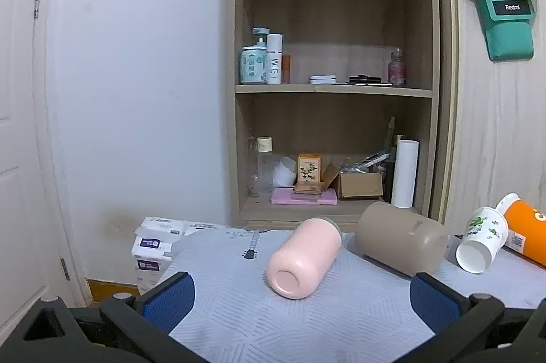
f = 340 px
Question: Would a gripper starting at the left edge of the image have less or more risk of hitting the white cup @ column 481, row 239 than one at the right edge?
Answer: less

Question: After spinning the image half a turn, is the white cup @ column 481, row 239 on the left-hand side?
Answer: yes

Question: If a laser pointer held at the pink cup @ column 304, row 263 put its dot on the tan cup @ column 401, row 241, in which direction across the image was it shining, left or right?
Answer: right

